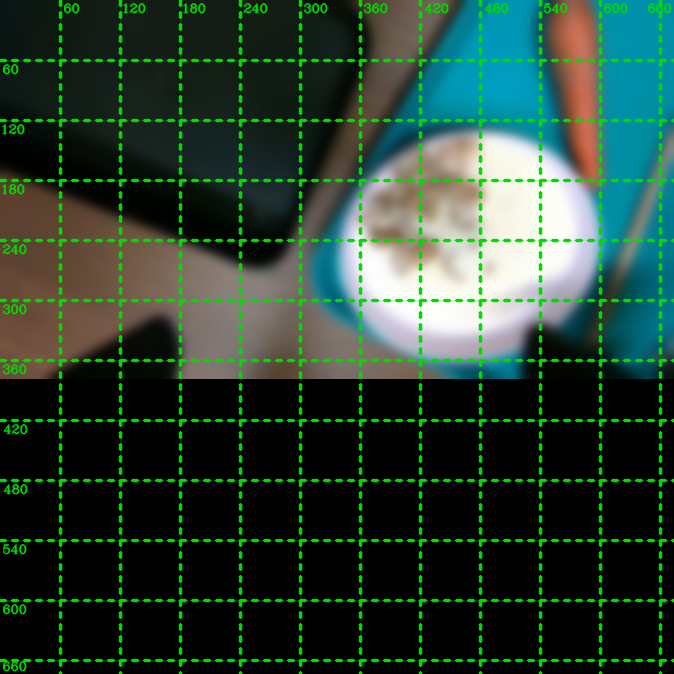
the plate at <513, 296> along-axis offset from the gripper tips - 0.180 m
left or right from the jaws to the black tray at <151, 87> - left
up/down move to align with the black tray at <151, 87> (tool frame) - up 0.014 m
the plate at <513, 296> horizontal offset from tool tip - right 0.128 m
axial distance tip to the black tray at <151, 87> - 0.220 m
